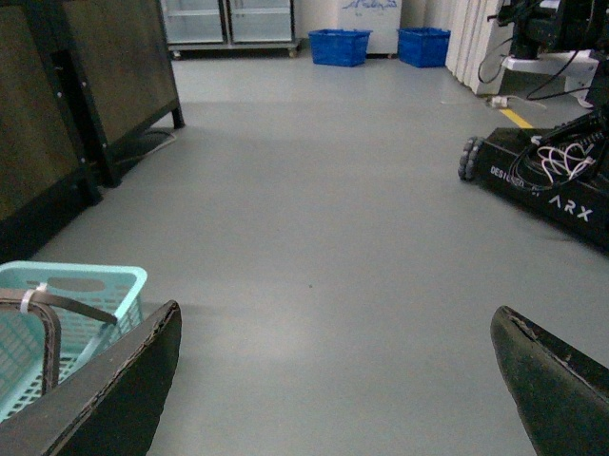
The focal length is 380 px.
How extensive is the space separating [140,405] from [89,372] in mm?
13

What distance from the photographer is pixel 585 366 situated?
0.074 meters

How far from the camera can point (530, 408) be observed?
0.275 feet

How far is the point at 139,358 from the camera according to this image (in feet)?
0.252

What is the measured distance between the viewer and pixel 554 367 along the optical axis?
7.7cm

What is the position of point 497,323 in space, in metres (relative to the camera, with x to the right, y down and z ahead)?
(0.049, 0.023, 0.096)

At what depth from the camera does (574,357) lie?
0.077 meters

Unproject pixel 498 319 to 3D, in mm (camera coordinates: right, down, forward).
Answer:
(49, 22, 96)

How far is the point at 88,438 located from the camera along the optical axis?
0.208 feet

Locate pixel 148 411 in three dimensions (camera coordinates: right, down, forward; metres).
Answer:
(-0.034, 0.039, 0.082)

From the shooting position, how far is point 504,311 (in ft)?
0.306

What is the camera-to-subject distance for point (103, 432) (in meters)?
0.067

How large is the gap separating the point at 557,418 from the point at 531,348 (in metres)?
0.014

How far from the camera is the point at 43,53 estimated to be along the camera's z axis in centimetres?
105.6
